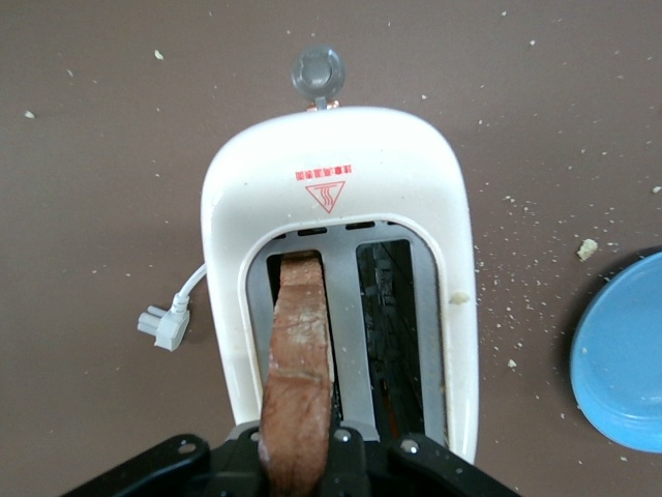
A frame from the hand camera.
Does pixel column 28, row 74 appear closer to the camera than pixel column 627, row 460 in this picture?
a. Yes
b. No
a. Yes
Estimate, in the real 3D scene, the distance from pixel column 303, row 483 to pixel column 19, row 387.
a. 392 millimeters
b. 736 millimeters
a. 392 millimeters
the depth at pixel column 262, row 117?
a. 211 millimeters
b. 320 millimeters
b. 320 millimeters
